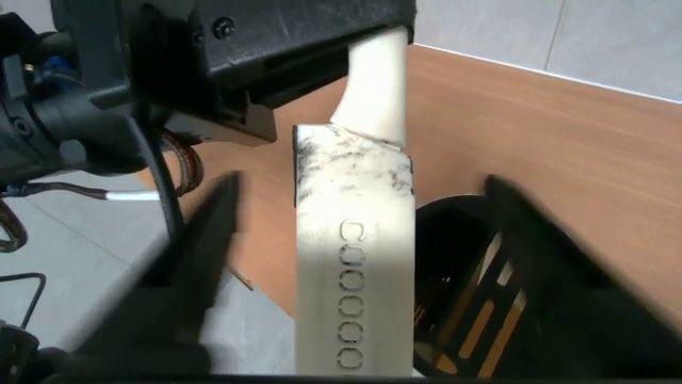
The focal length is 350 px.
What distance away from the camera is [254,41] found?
4.55 inches

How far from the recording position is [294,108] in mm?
688

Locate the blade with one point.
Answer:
[352,266]

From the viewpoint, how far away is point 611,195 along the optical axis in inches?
17.74

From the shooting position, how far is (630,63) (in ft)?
1.599

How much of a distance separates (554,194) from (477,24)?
316 millimetres

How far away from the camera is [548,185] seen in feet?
1.581

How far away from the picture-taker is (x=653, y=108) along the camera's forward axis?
19.86 inches

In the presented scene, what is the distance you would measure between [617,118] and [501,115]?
0.160m

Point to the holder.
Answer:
(481,309)

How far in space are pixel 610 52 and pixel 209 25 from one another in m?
0.590

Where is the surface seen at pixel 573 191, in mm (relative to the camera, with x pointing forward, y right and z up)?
(467, 316, -1)

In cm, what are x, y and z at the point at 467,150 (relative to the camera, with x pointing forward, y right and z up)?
(55.2, 20.3, 6.4)

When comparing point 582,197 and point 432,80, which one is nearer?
point 582,197

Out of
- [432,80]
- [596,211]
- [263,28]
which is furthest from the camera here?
[432,80]

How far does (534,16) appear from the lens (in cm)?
52.5

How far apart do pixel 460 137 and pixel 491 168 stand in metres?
0.081

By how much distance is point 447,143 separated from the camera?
571 millimetres

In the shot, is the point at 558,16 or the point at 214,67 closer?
the point at 214,67
